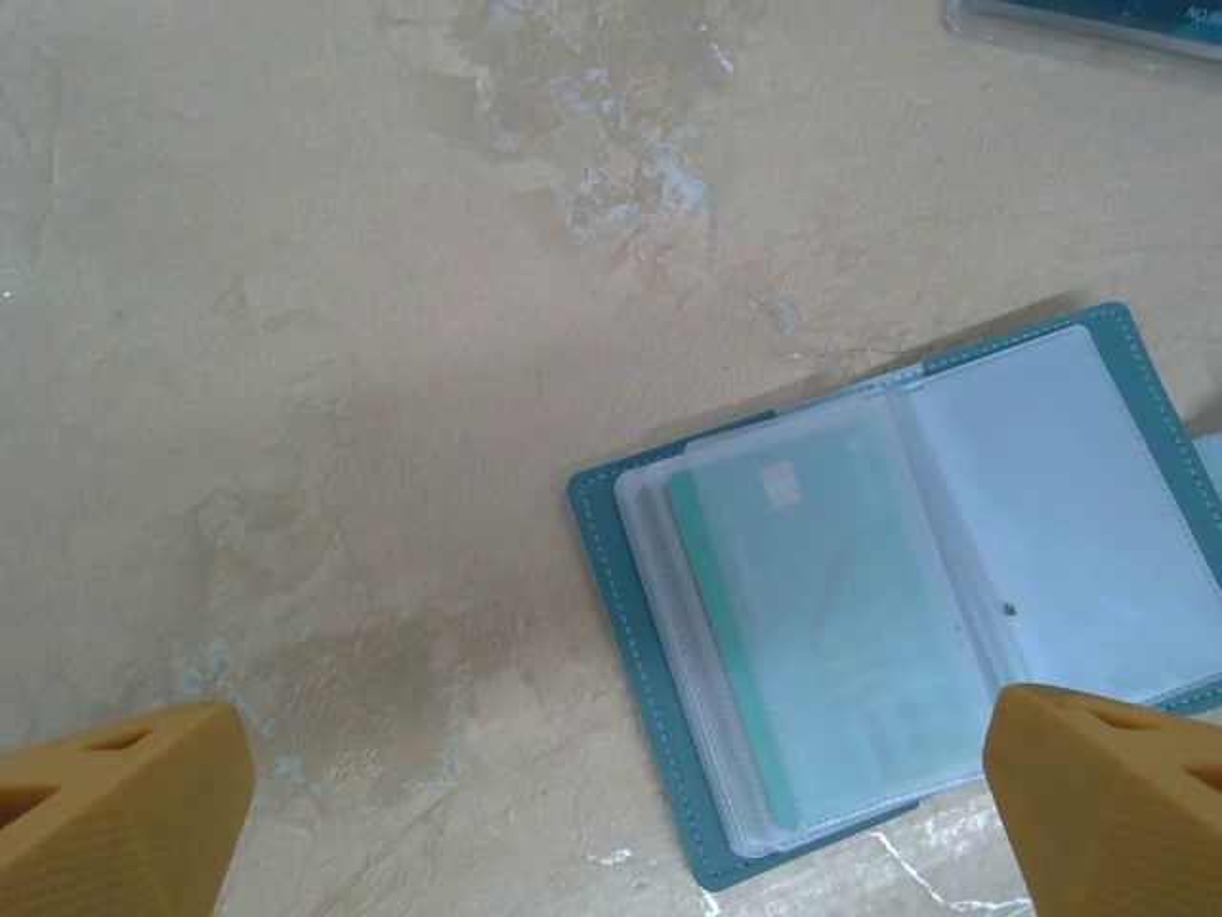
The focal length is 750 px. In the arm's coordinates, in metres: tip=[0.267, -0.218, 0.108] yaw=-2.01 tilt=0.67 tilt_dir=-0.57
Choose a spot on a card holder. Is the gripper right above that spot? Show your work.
Card holder: at (1070, 516)
Spot straight below the gripper: (570, 670)
Gap right in the picture ≈ 0.128 m
Gap up in the picture ≈ 0.038 m
Picture right, in the arm's axes = (cos(yaw), sin(yaw)) = (cos(-2.01), sin(-2.01)) = (-0.425, -0.905)
Picture up, in the arm's axes = (-sin(yaw), cos(yaw)) = (0.905, -0.425)
Move = gap right · picture right + gap up · picture up = 0.128 · (-0.425, -0.905) + 0.038 · (0.905, -0.425) = (-0.020, -0.132) m
Goal = tip + move = (0.267, -0.218) + (-0.020, -0.132) = (0.247, -0.350) m
Length of the move = √((-0.020)² + (-0.132)²) = 0.134 m
Lined up (within 0.02 m)? 0.134 ≥ 0.02, so no
